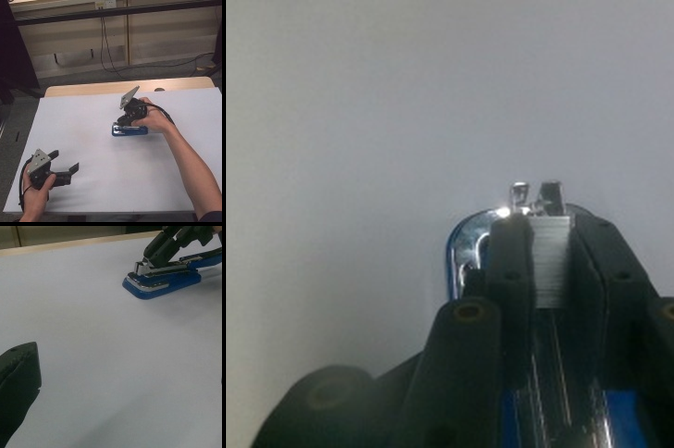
Query: farther from camera: the spot at x=456, y=21 than the silver magazine @ x=548, y=256?
Result: Yep
Query: Could you tell me how far apart the silver magazine @ x=548, y=256 and the spot at x=628, y=135 really are?
Result: 98mm
Query: Say how far the spot at x=613, y=155 is from the spot at x=456, y=21.
Result: 102mm
Query: I want the one farther from the camera, the spot at x=268, y=118 or the spot at x=598, y=323.
Result: The spot at x=268, y=118
Query: Quick check: how far is the spot at x=380, y=38 from the spot at x=464, y=232?
Result: 112mm
Query: Tell me the distance between the camera and the spot at x=628, y=135.
Result: 165mm
Query: Determine whether the spot at x=464, y=232 or the spot at x=380, y=38 is closer to the camera.
Result: The spot at x=464, y=232
